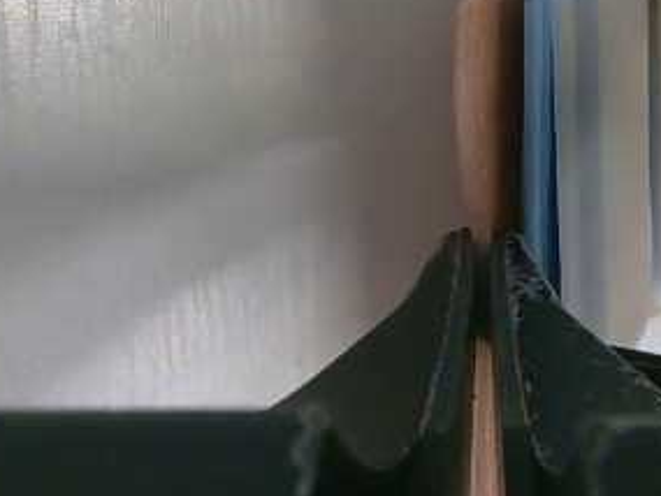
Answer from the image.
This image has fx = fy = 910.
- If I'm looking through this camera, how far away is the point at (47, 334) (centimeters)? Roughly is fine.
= 15
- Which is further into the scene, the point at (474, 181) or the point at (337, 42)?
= point at (337, 42)
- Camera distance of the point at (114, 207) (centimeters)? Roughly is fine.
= 14
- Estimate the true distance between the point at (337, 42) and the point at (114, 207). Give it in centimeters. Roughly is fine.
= 5
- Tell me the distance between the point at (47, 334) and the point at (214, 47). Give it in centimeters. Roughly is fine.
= 5
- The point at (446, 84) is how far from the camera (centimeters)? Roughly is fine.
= 17
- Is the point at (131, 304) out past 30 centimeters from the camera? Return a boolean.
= False
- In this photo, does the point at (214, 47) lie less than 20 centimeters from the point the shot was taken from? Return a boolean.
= True
